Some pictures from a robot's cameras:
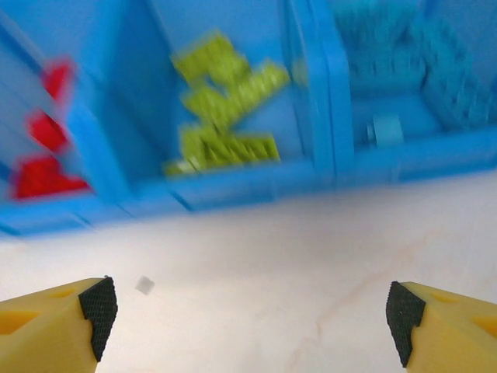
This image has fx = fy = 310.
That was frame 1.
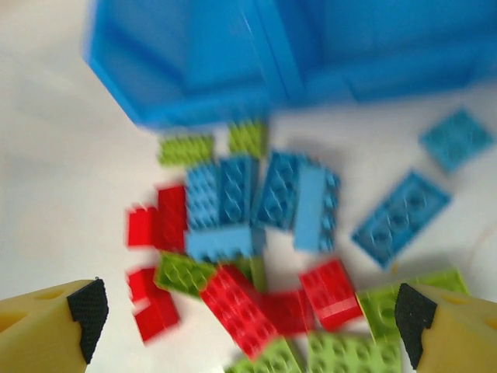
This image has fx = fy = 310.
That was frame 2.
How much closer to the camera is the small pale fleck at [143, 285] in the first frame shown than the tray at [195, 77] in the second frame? 0.090 m
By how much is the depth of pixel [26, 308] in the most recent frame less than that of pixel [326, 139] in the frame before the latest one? 0.114 m
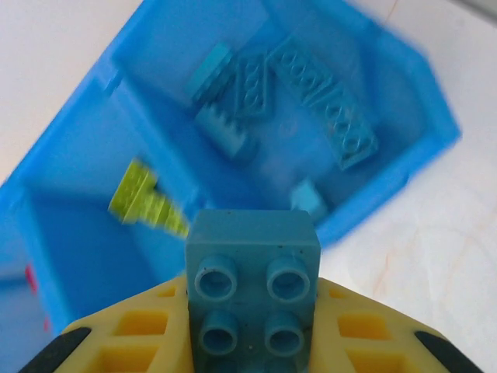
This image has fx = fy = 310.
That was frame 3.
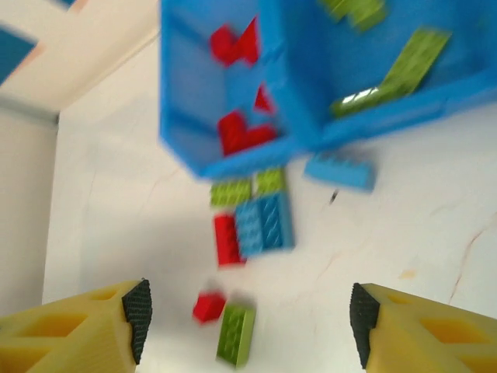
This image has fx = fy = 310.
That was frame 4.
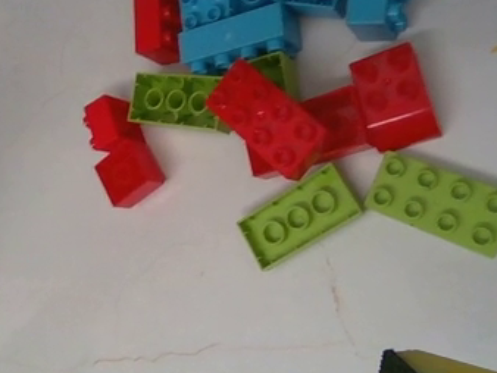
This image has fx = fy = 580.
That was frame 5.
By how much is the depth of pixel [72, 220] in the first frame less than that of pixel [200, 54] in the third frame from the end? 0.062 m
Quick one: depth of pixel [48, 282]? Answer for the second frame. 0.398 m
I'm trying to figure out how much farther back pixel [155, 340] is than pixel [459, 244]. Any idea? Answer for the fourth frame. 0.195 m
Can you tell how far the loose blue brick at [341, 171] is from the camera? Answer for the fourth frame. 0.292 m
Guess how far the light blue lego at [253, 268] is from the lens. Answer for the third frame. 0.067 m
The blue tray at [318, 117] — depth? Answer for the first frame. 0.179 m
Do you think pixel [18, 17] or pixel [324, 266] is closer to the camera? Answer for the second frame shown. Pixel [324, 266]
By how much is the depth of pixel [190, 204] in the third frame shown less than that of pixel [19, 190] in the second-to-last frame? 0.564 m
